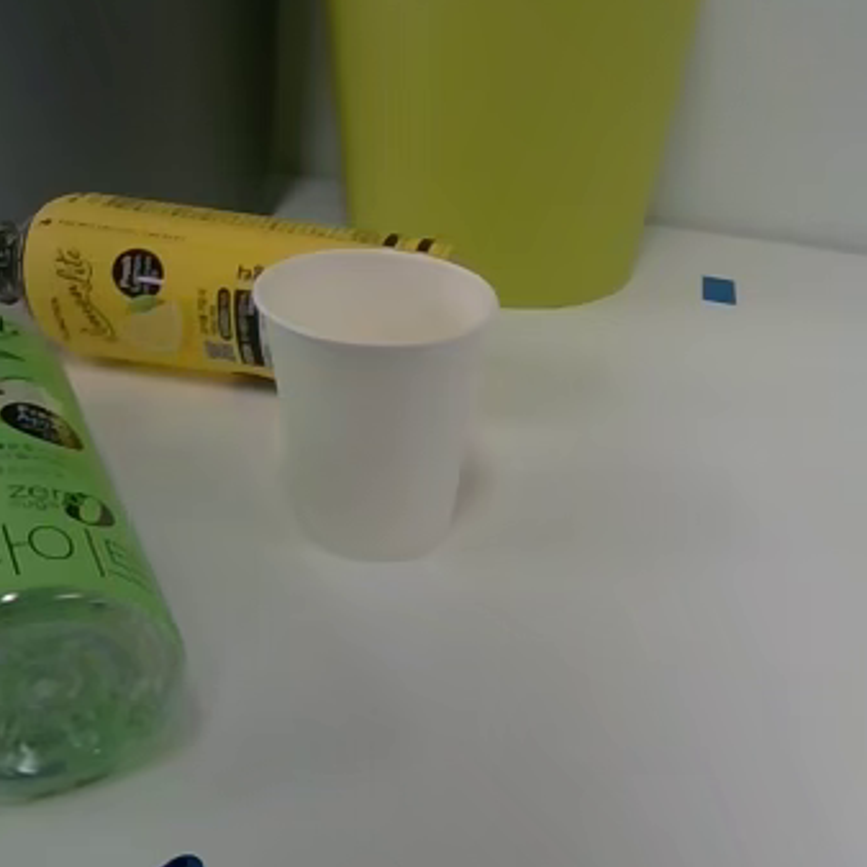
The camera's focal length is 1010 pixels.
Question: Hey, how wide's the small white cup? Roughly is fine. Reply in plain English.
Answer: Width-wise, the small white cup comes in at 2 inches.

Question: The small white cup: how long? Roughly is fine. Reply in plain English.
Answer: Measured end to end, the small white cup is approximately 4 inches.

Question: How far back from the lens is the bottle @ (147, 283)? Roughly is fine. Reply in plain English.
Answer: The bottle @ (147, 283) sits 15 inches from the camera.

